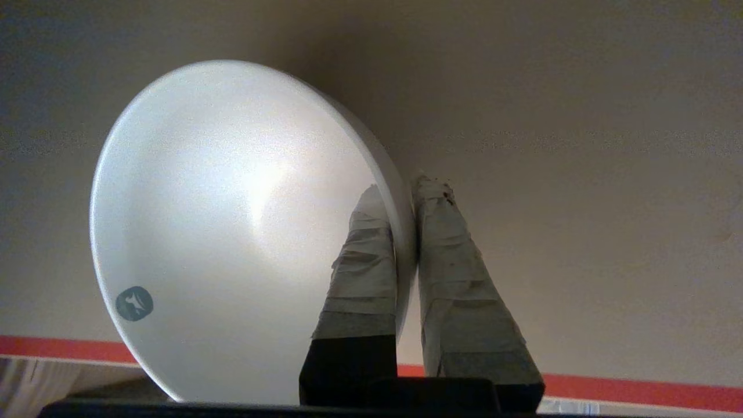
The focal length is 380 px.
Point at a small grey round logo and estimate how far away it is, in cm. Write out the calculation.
Position in the image: (135, 305)
Opposite edges: (125, 290), (143, 317)
Size in pixels = √((143 - 125)² + (317 - 290)²) = 32 px
Actual size ≈ 1.2 cm
Depth = focal length × actual size / size in pixels = 380 × 1.2 / 32 = 14.2 cm
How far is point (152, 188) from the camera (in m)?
0.150
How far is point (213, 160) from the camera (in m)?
0.157
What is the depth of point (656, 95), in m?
0.193
